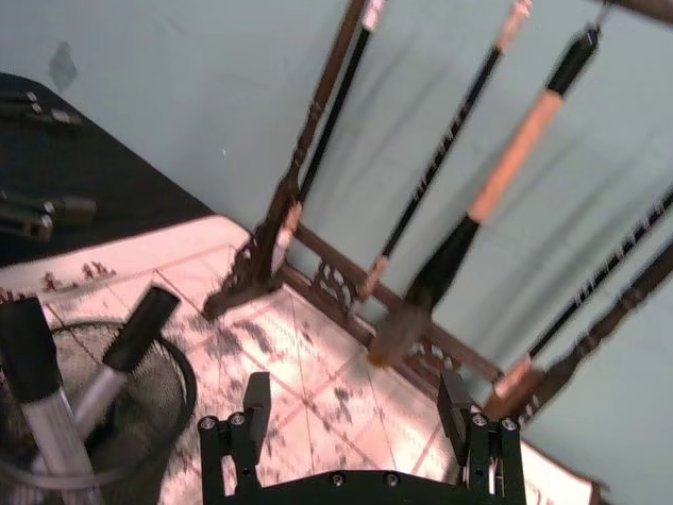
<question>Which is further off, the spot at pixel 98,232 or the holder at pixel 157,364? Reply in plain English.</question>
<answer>The spot at pixel 98,232 is further away.</answer>
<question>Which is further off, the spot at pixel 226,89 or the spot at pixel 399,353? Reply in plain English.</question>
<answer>The spot at pixel 226,89 is further away.</answer>
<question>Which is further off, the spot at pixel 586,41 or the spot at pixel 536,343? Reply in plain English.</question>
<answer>The spot at pixel 536,343 is further away.</answer>
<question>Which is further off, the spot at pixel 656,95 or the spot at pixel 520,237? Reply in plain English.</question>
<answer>The spot at pixel 520,237 is further away.</answer>
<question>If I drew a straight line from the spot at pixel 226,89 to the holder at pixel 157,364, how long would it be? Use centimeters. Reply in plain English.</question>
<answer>Just about 37.5 centimetres.</answer>
